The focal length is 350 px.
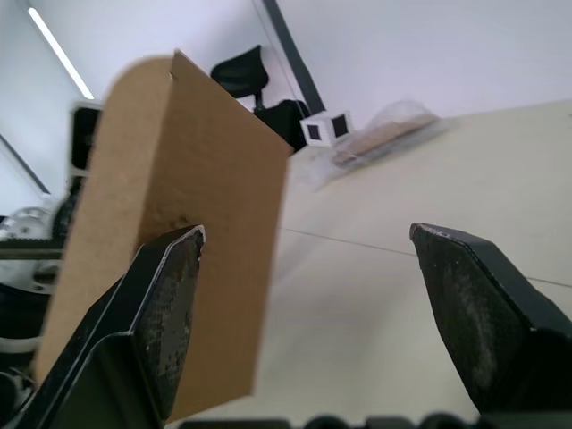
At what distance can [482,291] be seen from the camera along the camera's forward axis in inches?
2.68

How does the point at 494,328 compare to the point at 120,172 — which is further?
the point at 120,172

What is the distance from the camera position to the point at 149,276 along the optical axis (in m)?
0.068

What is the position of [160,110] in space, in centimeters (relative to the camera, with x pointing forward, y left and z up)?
(10.6, 3.7, 3.2)

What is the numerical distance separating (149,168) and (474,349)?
94mm

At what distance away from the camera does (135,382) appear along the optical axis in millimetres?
61

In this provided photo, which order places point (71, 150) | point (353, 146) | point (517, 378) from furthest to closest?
point (353, 146), point (71, 150), point (517, 378)

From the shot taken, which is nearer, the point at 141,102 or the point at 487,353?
the point at 487,353

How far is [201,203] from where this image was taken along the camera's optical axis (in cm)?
12.0

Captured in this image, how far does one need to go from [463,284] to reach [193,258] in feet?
0.206

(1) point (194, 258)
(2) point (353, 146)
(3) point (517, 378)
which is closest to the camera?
(3) point (517, 378)

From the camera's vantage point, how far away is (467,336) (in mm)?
73

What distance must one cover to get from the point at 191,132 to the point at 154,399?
7.9 centimetres

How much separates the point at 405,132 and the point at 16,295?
606 mm

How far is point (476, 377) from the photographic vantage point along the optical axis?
0.230 ft

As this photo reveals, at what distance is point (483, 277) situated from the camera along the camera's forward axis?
6.8cm

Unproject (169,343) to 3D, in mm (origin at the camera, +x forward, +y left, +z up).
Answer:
(71, 23, -26)

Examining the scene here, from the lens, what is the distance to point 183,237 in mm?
86

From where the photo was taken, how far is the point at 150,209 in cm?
10.4

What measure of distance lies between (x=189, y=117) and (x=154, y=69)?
1.8 cm

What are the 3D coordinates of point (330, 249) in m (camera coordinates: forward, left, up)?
(0.453, -0.058, -0.044)

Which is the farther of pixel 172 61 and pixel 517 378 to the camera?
pixel 172 61
